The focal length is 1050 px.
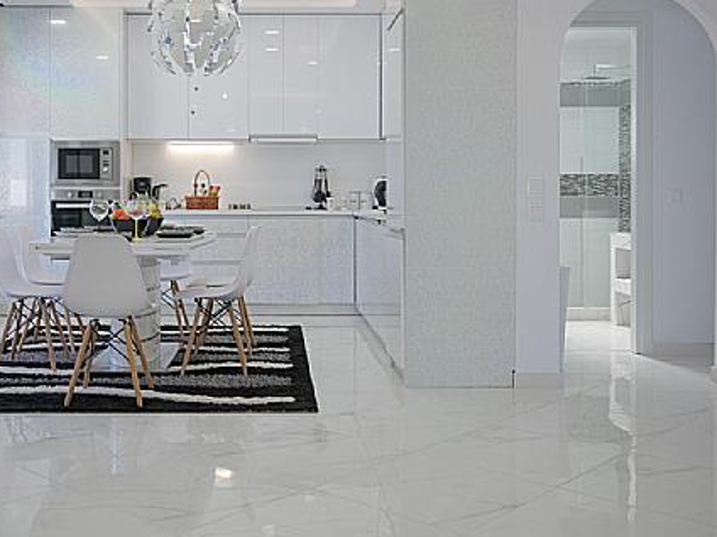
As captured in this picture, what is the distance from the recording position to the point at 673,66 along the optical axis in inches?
279

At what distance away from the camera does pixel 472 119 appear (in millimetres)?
5797

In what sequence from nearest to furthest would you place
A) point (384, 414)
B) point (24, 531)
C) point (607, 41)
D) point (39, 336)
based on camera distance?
1. point (24, 531)
2. point (384, 414)
3. point (39, 336)
4. point (607, 41)

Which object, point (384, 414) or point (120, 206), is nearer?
point (384, 414)

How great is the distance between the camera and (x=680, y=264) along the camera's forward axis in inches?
282

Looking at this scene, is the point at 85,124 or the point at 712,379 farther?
the point at 85,124

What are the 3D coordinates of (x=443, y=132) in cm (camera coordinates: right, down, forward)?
(47, -75, 579)

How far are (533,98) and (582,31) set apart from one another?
2.96m

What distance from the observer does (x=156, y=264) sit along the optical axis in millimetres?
6115

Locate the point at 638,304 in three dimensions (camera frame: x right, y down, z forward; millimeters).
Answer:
(1869, 239, 7213)

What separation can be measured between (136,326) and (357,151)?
4.54 metres

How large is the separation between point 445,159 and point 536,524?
2751 mm

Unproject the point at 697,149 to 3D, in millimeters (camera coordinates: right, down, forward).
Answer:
(2250, -797, 7139)

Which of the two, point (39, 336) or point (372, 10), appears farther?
point (372, 10)

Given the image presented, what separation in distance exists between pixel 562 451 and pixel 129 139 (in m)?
6.12

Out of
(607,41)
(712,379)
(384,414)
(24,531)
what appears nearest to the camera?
(24,531)

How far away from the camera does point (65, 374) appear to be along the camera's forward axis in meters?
5.94

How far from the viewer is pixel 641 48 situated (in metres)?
7.05

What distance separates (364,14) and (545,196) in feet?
13.8

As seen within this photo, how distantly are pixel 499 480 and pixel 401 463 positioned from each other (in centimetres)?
41

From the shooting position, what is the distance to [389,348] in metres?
6.60

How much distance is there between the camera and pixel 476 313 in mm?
5876

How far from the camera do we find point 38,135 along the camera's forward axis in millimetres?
8891
